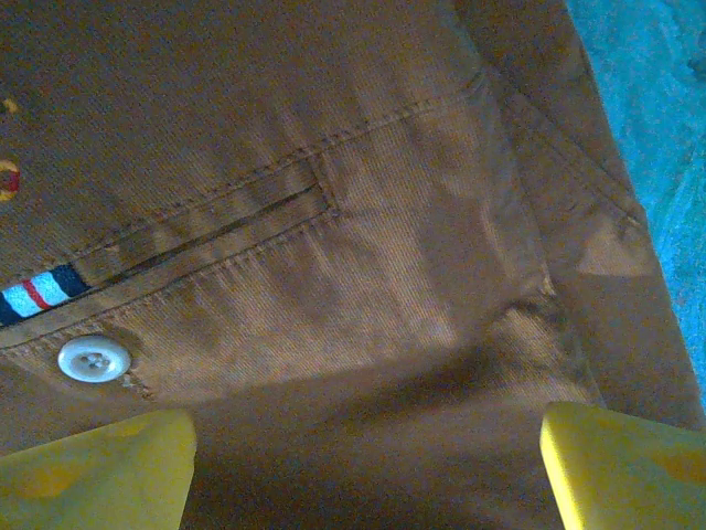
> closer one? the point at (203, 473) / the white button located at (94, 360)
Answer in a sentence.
In this photo, of the point at (203, 473) and the white button located at (94, 360), the one closer to the camera is the white button located at (94, 360).
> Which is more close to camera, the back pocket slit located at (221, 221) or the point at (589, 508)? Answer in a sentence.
Weighing the back pocket slit located at (221, 221) against the point at (589, 508) for camera distance, the nearer is the point at (589, 508).
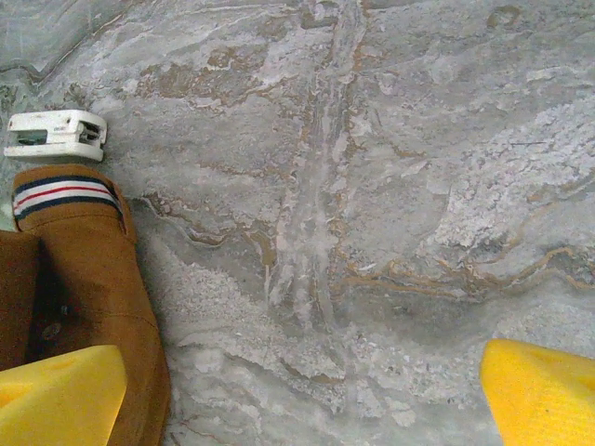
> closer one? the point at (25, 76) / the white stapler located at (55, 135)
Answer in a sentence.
In this photo, of the point at (25, 76) and the white stapler located at (55, 135), the one closer to the camera is the white stapler located at (55, 135).
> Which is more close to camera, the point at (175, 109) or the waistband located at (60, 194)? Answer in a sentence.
Weighing the point at (175, 109) against the waistband located at (60, 194) for camera distance, the nearer is the waistband located at (60, 194).
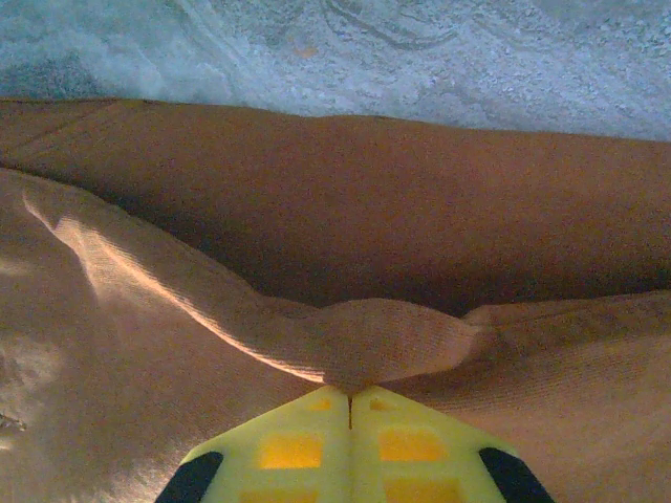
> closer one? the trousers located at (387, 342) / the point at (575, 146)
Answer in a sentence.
In this photo, of the trousers located at (387, 342) and the point at (575, 146), the one closer to the camera is the trousers located at (387, 342).
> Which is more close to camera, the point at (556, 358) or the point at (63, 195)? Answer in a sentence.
Weighing the point at (556, 358) against the point at (63, 195) for camera distance, the nearer is the point at (556, 358).
